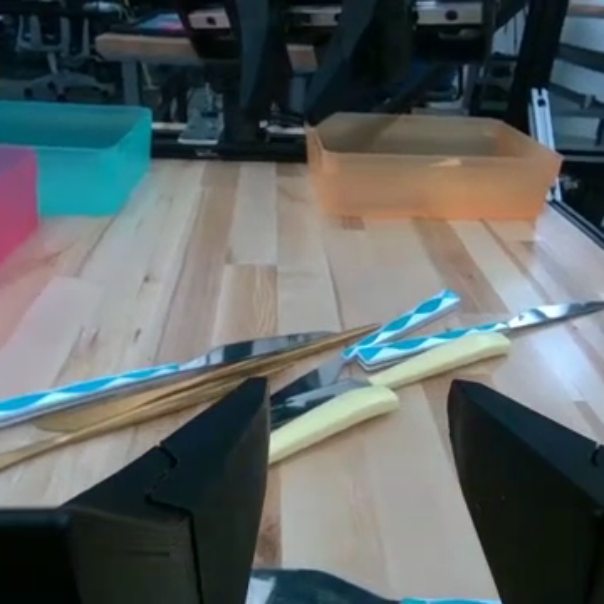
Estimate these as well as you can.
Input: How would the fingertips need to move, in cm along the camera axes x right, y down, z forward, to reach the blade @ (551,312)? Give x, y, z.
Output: 17.0, -1.5, 29.4
